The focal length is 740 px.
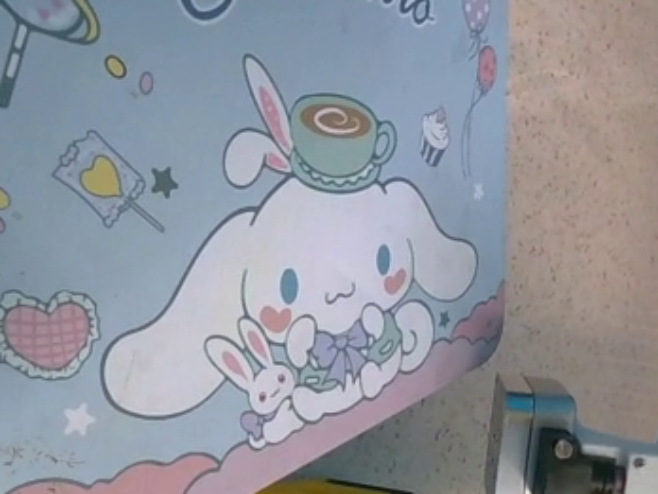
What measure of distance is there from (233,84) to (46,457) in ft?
0.259

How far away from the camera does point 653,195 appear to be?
0.572 metres

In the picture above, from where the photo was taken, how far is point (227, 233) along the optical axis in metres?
0.158

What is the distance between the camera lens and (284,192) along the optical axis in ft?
0.553

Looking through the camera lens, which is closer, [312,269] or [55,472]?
[55,472]

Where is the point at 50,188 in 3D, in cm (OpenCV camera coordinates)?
(-4.5, -0.9, 13.0)

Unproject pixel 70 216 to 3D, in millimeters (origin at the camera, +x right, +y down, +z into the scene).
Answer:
(-43, -5, 133)

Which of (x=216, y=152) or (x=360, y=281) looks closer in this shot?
(x=216, y=152)

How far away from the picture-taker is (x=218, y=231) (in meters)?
0.156

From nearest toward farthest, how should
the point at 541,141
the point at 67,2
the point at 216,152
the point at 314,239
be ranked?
the point at 67,2, the point at 216,152, the point at 314,239, the point at 541,141

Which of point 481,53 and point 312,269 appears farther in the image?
point 481,53

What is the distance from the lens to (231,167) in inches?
6.18

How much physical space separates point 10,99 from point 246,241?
0.053 meters

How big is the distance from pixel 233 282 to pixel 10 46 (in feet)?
0.194

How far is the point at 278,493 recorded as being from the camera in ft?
0.847

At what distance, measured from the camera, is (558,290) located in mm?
452

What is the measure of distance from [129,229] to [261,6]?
0.180ft

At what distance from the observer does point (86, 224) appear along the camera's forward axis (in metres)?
0.135

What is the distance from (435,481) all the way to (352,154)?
0.233 meters

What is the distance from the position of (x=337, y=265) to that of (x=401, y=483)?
19.3cm

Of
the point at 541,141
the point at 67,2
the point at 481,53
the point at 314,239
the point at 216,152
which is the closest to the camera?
the point at 67,2

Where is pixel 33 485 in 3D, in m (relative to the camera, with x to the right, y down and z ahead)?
(-0.051, 0.041, 0.131)

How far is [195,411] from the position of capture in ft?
0.509
